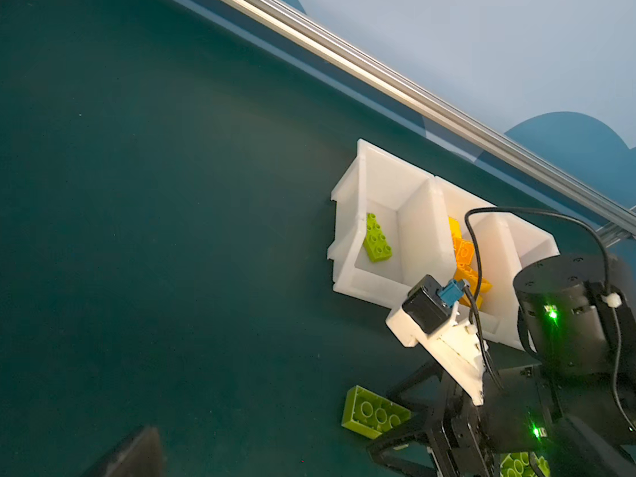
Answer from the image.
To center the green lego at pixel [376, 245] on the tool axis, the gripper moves 1.5 inches right and 6.2 inches down.
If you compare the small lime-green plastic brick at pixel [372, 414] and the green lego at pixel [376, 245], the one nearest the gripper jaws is the small lime-green plastic brick.
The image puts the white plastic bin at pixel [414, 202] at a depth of 20.5 inches.
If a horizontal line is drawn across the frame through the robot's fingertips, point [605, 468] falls below it.
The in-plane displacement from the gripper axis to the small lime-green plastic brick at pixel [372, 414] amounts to 0.9 inches right and 9.0 inches down.
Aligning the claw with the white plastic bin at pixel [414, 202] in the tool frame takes 3.6 inches right and 5.1 inches down.
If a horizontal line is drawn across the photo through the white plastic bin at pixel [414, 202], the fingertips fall below it.
